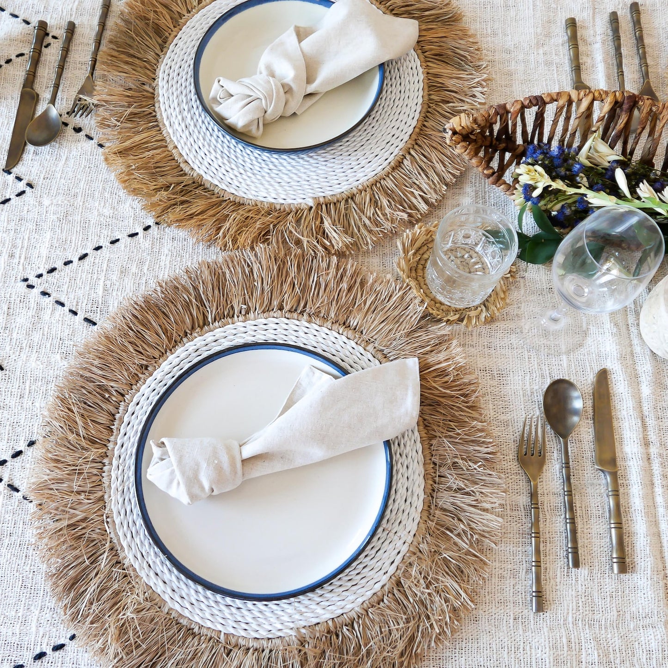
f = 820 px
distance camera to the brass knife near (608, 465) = 93 cm
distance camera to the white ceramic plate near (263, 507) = 87 cm
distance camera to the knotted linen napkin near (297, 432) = 85 cm
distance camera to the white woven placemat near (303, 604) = 84 cm
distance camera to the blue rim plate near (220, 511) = 86 cm
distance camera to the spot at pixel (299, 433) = 85 cm
